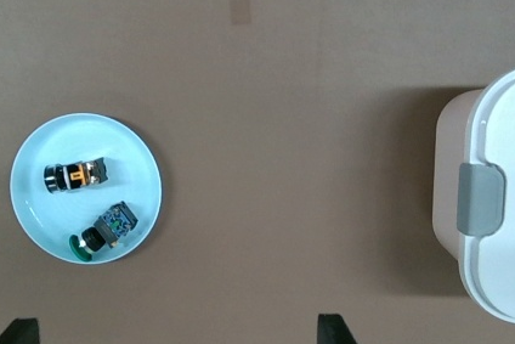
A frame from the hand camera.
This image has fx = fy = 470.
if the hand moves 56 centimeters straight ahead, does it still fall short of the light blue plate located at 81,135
Nope.
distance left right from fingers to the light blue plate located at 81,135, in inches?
Estimate: 5.8 inches to the left.
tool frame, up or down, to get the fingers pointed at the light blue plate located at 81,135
It's up.
